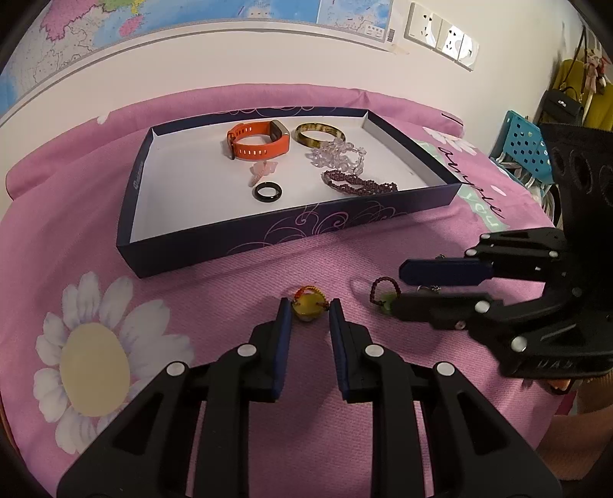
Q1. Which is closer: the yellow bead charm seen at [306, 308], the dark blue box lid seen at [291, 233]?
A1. yellow bead charm

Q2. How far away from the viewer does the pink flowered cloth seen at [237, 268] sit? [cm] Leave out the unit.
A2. 14.1

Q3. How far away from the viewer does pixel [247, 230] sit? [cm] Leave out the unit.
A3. 13.4

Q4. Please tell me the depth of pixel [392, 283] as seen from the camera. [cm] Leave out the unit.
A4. 13.6

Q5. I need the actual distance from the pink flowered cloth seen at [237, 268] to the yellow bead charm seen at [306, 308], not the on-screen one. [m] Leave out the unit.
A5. 0.050

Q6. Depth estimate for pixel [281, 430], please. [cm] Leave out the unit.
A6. 8.6

